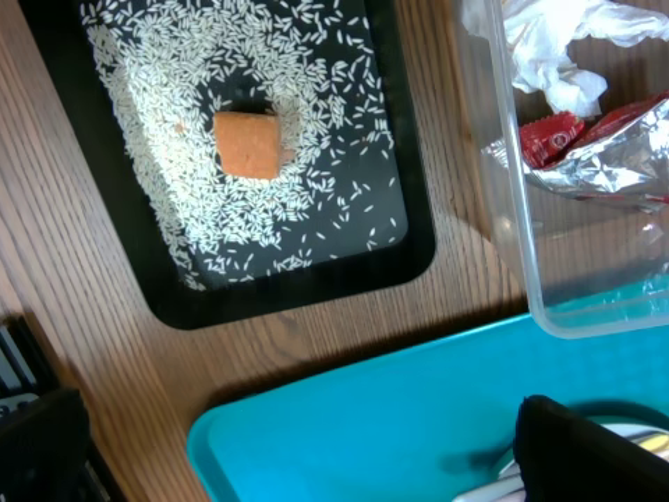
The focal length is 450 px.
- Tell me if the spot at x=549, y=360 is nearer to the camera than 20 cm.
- no
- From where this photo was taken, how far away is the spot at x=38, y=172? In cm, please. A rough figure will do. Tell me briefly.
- About 29 cm from the camera.
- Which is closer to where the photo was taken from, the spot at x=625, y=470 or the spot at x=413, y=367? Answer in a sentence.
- It looks like the spot at x=625, y=470 is nearer.
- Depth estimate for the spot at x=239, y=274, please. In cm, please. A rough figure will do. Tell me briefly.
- About 32 cm from the camera.
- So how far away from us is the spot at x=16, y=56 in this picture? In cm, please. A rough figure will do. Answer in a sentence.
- It's 27 cm away.
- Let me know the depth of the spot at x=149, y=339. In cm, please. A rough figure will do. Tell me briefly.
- Looks like 34 cm.
